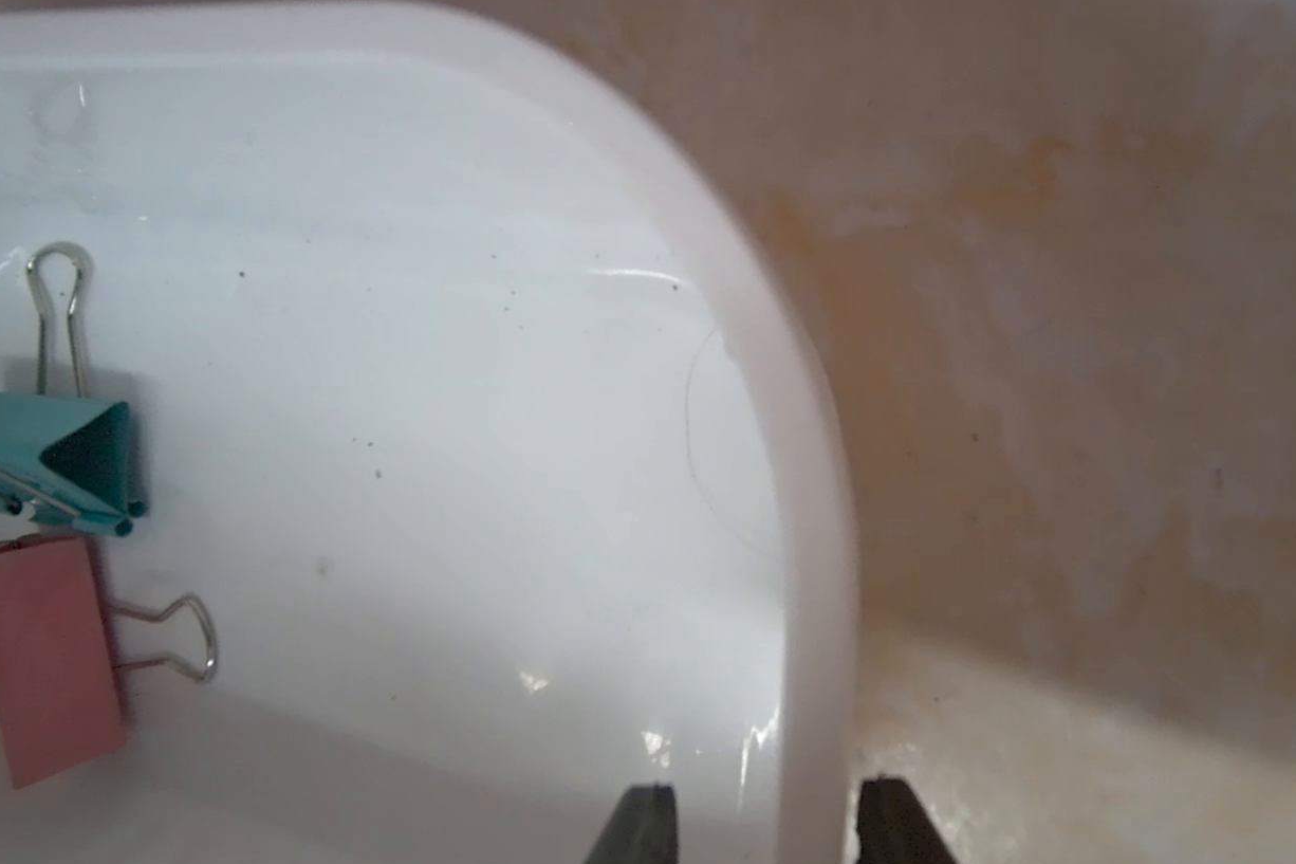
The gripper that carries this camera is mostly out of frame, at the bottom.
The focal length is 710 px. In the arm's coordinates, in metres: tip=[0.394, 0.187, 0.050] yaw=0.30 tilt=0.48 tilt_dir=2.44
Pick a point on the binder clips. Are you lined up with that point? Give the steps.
Binder clips: pixel (55, 459)
Spot straight below the gripper: (811, 713)
Gap right in the picture: about -0.172 m
Gap up in the picture: about 0.041 m
Picture right, in the arm's axes = (cos(yaw), sin(yaw)) = (cos(0.30), sin(0.30)) = (0.955, 0.296)
Picture up, in the arm's axes = (-sin(yaw), cos(yaw)) = (-0.296, 0.955)
Move = gap right * picture right + gap up * picture up = -0.172 * (0.955, 0.296) + 0.041 * (-0.296, 0.955) = (-0.176, -0.012) m
New position = tip + move = (0.394, 0.187) + (-0.176, -0.012) = (0.218, 0.175) m
Length of the move = sqrt((-0.176)^2 + (-0.012)^2) = 0.176 m
Lined up (within 0.02 m)? 0.176 >= 0.02, so no
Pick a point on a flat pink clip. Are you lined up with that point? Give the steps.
Flat pink clip: pixel (48, 663)
Spot straight below the gripper: (811, 713)
Gap right in the picture: about -0.185 m
Gap up in the picture: about -0.006 m (as if seen from straight overhead; perspective puts the point's pixel above the landing spot)
Picture right, in the arm's axes = (cos(yaw), sin(yaw)) = (cos(0.30), sin(0.30)) = (0.955, 0.296)
Picture up, in the arm's axes = (-sin(yaw), cos(yaw)) = (-0.296, 0.955)
Move = gap right * picture right + gap up * picture up = -0.185 * (0.955, 0.296) + (-0.006) * (-0.296, 0.955) = (-0.175, -0.060) m
New position = tip + move = (0.394, 0.187) + (-0.175, -0.060) = (0.219, 0.127) m
Length of the move = sqrt((-0.175)^2 + (-0.060)^2) = 0.185 m
Lined up (within 0.02 m)? 0.185 >= 0.02, so no
